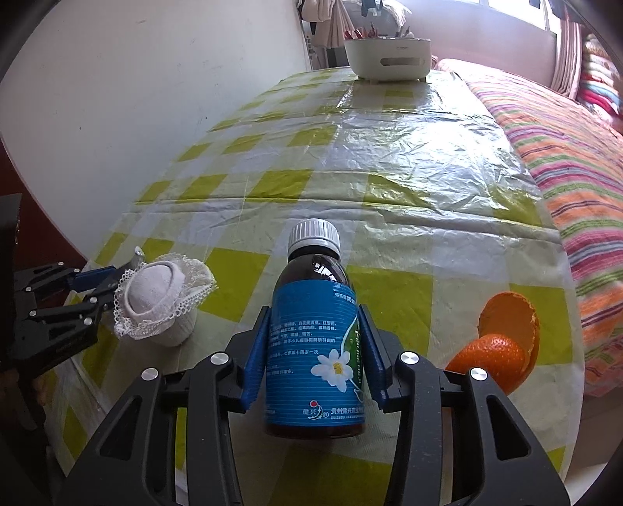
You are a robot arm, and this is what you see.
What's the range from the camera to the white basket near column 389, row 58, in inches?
14.7
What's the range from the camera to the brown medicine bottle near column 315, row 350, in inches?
3.3
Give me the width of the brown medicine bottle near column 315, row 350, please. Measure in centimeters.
3.7
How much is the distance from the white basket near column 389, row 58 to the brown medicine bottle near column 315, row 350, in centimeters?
57.4
